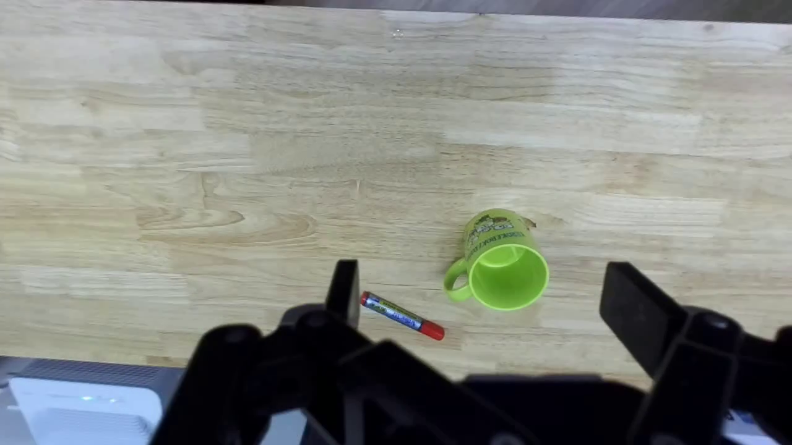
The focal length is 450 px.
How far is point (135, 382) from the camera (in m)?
0.830
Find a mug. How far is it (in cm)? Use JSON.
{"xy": [504, 264], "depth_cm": 57.7}
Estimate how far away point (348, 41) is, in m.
0.489
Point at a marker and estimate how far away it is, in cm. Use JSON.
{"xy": [372, 301], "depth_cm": 62.1}
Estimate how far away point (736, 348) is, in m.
0.105
